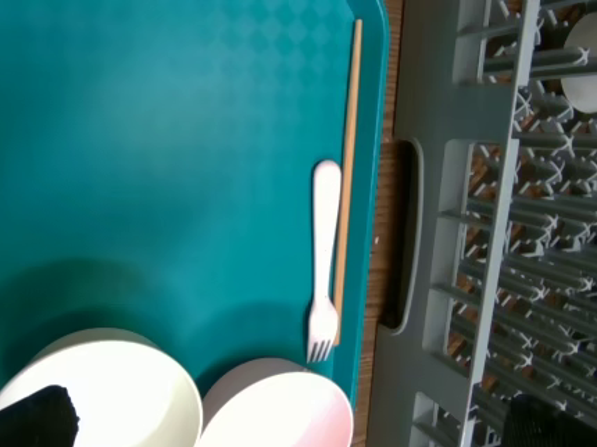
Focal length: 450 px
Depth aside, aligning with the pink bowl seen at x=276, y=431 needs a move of 1 centimetre left and 22 centimetres down.
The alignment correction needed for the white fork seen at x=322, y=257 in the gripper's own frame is 2 centimetres right and 8 centimetres down.
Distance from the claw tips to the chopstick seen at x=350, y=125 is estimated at 26 centimetres.
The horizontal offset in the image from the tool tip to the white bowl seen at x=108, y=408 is 12 centimetres left.
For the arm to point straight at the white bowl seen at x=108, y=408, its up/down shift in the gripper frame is 16 centimetres down.
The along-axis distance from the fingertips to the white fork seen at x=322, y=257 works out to 23 centimetres.
